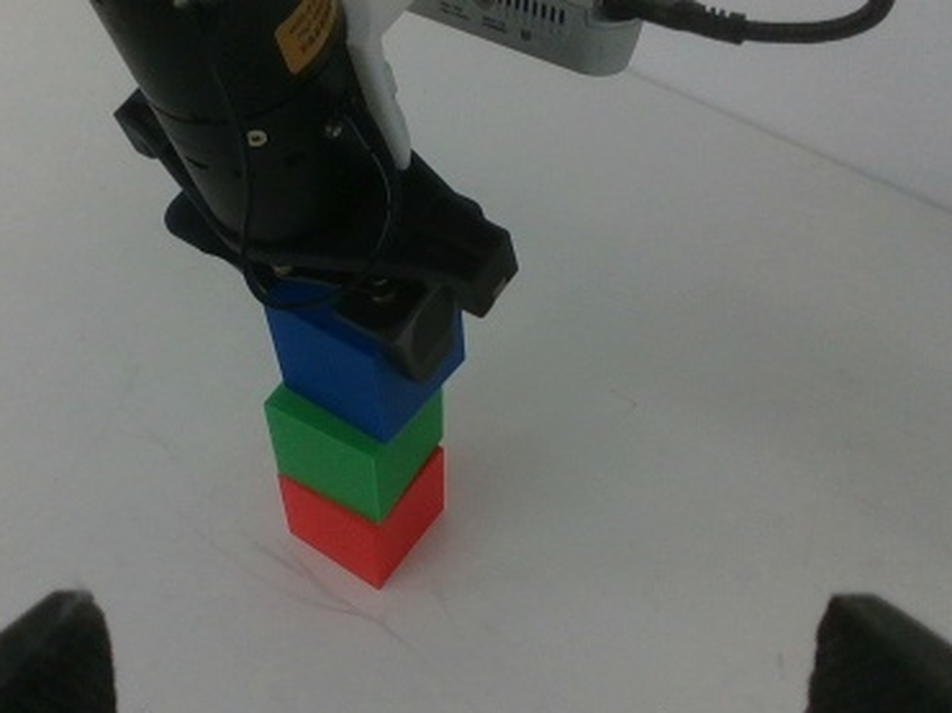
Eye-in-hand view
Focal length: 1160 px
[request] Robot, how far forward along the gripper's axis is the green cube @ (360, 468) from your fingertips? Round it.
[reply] 12 in.
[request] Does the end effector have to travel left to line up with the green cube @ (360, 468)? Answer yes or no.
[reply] Yes.
